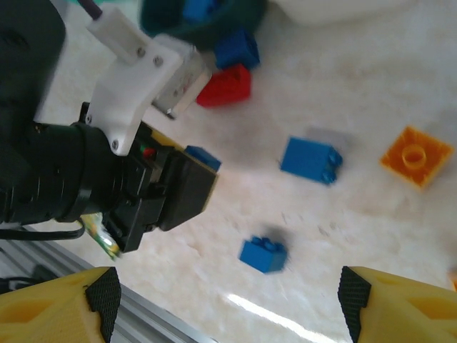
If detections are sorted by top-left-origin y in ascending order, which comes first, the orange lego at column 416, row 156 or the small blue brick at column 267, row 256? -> The orange lego
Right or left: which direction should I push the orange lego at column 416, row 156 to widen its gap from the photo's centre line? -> Right
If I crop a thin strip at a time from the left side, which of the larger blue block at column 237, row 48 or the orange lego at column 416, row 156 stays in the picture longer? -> The orange lego
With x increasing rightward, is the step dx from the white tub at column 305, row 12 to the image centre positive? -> No
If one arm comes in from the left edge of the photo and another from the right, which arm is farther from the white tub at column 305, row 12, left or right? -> Left
